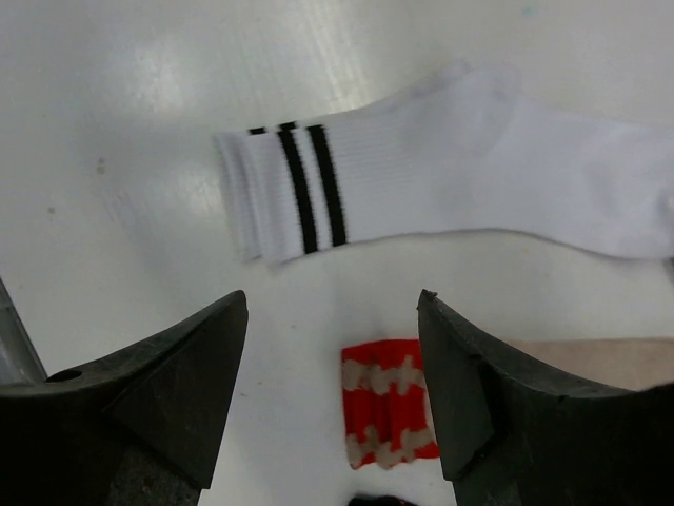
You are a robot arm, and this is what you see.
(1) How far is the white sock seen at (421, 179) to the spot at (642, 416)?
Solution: Approx. 221 mm.
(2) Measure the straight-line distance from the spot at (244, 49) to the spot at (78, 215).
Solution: Approx. 141 mm.
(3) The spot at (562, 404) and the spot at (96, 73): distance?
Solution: Approx. 282 mm.
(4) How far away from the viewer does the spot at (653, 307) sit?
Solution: Approx. 270 mm.
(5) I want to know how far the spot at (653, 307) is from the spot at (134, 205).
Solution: Approx. 338 mm.
